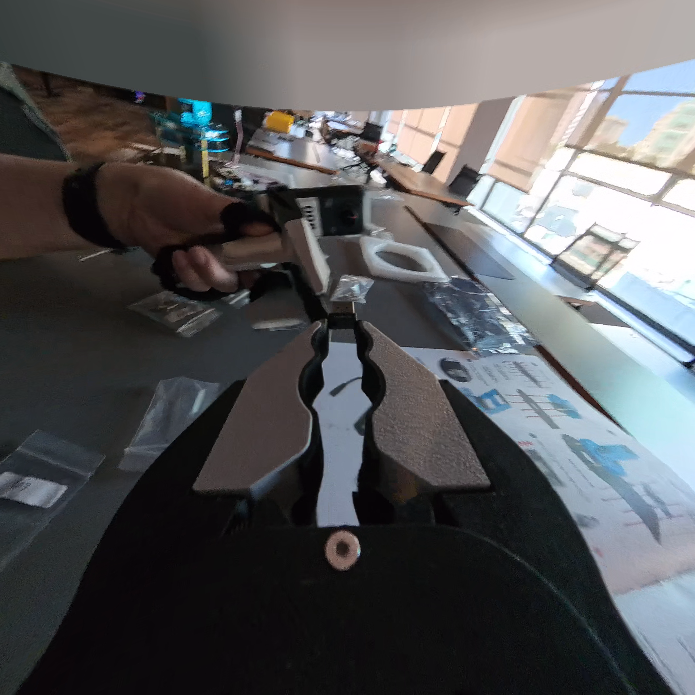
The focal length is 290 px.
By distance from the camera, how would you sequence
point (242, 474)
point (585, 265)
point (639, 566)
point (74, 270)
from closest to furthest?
1. point (242, 474)
2. point (639, 566)
3. point (74, 270)
4. point (585, 265)

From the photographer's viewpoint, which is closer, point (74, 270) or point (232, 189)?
point (74, 270)

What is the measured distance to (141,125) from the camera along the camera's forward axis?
4.963 meters

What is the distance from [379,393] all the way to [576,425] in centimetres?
26.3

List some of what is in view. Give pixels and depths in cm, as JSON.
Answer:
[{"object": "small black connector", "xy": [341, 314], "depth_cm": 14.5}, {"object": "long grey table", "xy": [75, 357], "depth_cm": 19.8}]

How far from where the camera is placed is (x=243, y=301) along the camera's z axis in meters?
0.290

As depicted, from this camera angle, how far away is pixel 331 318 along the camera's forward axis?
143 mm

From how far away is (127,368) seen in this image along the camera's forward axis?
0.201 meters

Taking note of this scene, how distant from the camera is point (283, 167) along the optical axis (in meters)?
0.775

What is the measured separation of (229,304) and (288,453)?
0.244 m

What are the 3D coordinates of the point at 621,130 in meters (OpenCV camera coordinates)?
(2.896, -2.299, 3.084)

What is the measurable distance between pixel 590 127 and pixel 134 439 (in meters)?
5.054

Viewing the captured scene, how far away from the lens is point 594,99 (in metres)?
3.332

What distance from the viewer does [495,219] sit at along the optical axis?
475.2 cm

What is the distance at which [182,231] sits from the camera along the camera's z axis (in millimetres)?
222

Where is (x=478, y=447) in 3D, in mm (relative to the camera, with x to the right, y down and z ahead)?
(33, 25, 73)

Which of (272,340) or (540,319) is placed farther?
(540,319)

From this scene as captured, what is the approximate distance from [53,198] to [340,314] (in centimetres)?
23.9
